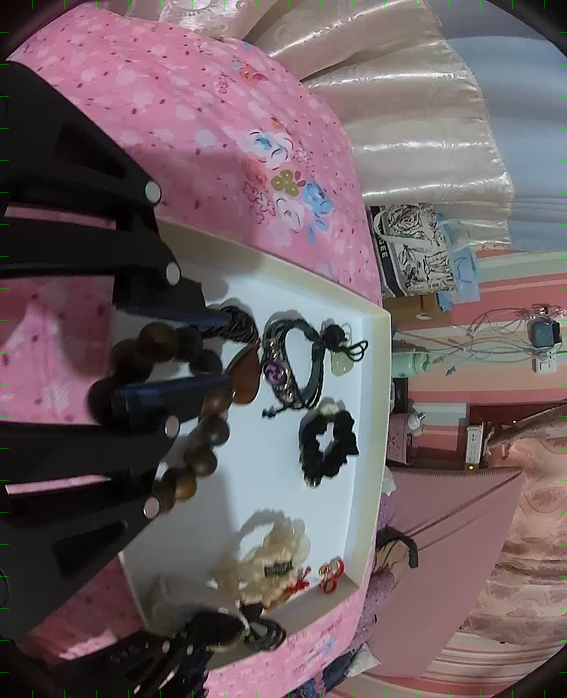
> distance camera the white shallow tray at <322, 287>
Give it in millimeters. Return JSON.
{"estimate_mm": 198}
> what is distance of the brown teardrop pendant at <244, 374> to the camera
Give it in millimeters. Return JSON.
{"estimate_mm": 165}
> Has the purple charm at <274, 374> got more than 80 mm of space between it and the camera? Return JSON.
{"estimate": true}
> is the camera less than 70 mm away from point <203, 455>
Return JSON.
{"estimate": false}
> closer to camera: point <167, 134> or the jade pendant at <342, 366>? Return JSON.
{"estimate": "point <167, 134>"}
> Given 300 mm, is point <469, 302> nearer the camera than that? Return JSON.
{"estimate": false}
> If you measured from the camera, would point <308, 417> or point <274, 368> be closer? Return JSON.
{"estimate": "point <274, 368>"}
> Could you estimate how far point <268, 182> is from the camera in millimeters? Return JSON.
{"estimate_mm": 195}
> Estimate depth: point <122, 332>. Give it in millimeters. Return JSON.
{"estimate_mm": 123}
